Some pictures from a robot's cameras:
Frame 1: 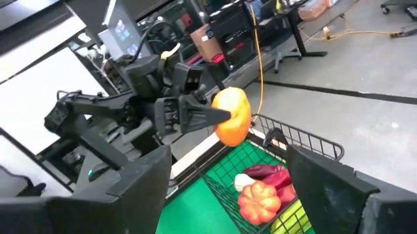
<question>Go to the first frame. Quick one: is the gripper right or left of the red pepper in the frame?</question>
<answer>Left.</answer>
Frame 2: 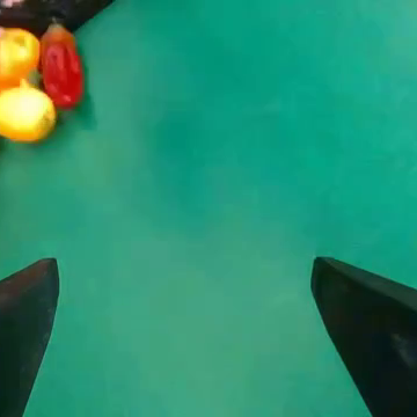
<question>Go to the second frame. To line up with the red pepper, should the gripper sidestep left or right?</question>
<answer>Left.</answer>
